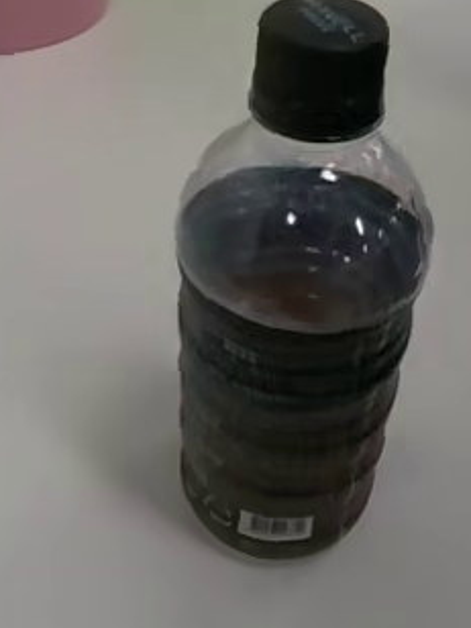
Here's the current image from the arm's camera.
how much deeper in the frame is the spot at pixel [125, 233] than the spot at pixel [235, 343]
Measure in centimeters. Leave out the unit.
18.6
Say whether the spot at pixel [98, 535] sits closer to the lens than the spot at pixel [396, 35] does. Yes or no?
yes
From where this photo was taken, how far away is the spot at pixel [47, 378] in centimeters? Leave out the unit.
32.9
